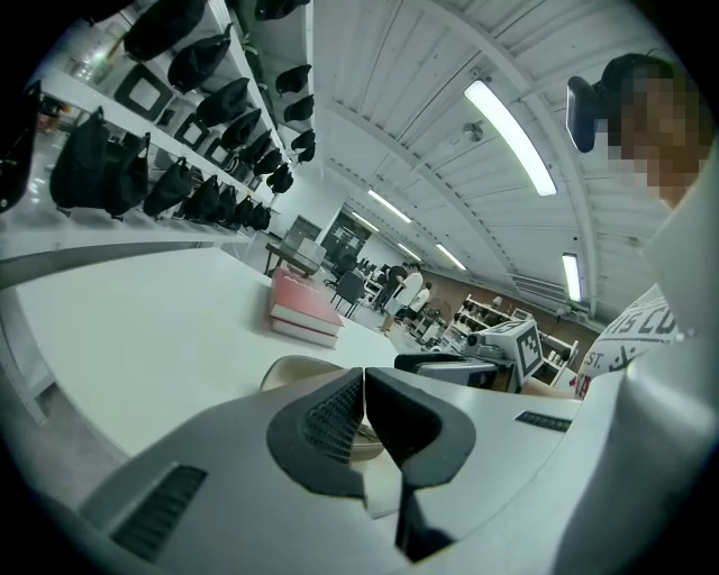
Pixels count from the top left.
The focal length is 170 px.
- distance from camera to the spot at pixel column 285, row 207 (centimeters): 418
- camera range to the spot at pixel column 238, row 370 (centimeters): 20
- the spot at pixel column 298, row 173 z distance from camera (centimeters): 405
- distance camera to the spot at pixel column 472, row 148 (centimeters): 147
